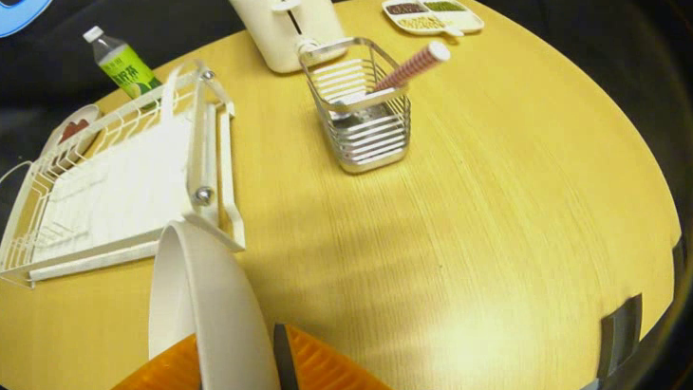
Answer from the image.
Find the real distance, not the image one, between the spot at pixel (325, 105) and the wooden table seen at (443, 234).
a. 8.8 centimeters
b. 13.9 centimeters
b
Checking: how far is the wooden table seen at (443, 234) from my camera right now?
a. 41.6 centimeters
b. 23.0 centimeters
b
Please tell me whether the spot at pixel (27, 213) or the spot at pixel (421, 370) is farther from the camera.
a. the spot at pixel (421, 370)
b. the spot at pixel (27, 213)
b
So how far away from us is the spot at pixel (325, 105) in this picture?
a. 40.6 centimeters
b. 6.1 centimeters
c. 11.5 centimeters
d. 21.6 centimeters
d
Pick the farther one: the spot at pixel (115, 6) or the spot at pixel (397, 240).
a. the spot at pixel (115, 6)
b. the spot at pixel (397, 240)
a
